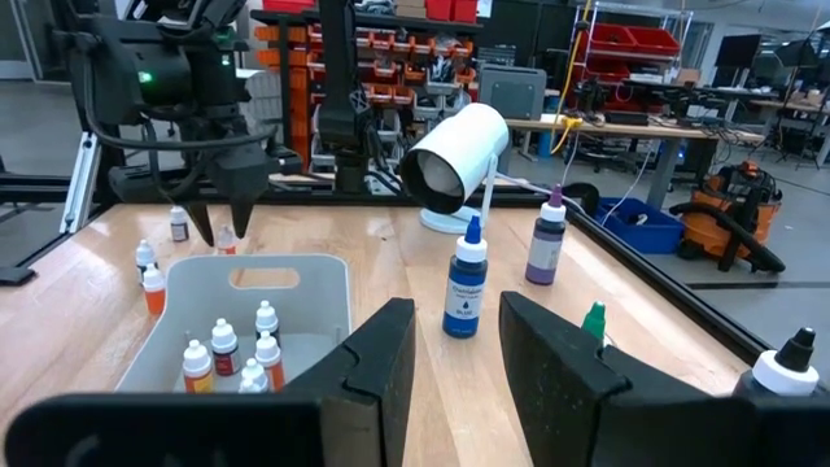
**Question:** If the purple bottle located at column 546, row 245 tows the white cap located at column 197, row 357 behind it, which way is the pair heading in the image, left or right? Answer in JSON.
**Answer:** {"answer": "right"}

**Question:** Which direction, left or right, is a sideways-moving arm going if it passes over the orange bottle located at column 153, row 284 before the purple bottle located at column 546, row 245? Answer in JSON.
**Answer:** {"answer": "right"}

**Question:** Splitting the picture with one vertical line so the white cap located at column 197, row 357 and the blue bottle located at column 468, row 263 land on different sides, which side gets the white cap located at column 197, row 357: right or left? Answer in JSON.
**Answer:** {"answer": "left"}

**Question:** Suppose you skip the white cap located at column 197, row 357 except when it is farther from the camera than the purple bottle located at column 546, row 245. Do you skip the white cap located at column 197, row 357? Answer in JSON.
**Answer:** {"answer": "yes"}

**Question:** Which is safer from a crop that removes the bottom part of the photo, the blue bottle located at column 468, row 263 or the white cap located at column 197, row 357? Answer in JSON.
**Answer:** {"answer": "the blue bottle"}

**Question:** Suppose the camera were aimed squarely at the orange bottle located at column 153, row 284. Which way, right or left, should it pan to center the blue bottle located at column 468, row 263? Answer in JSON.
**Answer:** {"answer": "right"}

